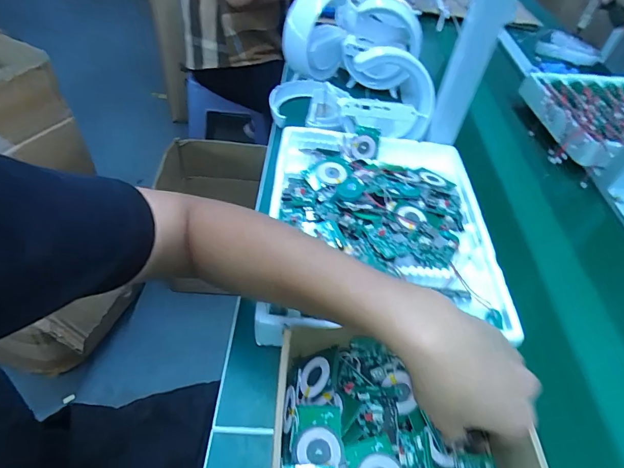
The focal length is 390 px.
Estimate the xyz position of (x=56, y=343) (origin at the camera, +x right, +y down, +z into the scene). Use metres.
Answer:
(-0.574, 0.247, 0.900)

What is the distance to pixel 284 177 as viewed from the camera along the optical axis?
0.540 m

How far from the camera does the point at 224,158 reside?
126.3 centimetres

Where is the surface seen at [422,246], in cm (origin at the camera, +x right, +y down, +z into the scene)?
(13.4, 1.5, 45.8)

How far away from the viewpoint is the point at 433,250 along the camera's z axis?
1.521 ft

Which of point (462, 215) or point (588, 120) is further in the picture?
point (588, 120)

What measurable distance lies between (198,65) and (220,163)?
0.309 meters

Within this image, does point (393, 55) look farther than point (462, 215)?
Yes

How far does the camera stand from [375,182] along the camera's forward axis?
522 millimetres

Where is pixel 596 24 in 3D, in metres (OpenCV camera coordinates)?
(1.140, -0.839, 1.510)

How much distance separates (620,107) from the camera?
0.788 metres

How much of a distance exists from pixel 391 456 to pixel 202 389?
31.0 cm

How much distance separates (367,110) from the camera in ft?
1.978

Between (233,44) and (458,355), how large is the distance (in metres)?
1.206

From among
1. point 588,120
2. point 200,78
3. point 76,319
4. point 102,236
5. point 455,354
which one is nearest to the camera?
point 455,354

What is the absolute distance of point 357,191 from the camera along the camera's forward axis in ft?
1.633

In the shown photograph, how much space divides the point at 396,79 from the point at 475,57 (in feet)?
0.797

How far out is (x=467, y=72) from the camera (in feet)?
1.854

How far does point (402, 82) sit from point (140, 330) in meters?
0.999

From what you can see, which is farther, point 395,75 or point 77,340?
point 77,340

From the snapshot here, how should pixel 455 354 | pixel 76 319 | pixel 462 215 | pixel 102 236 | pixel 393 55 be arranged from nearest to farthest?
pixel 455 354
pixel 102 236
pixel 462 215
pixel 393 55
pixel 76 319

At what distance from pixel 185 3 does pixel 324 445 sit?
1.361 metres

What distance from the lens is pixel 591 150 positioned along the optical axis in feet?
2.217
